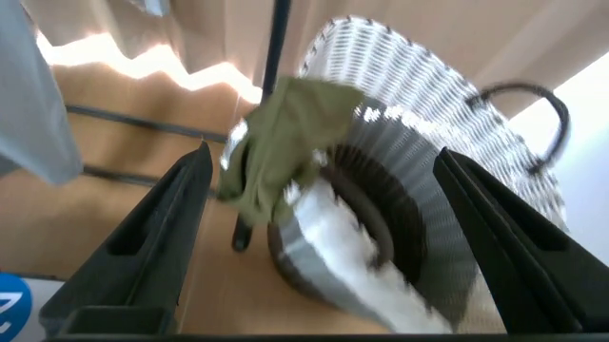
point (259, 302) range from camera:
68.1 cm.
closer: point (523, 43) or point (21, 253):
Point (21, 253).
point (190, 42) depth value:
78.5 cm.
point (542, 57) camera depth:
73.4 cm.
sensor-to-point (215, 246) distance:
70.4 cm.
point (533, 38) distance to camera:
69.2 cm.
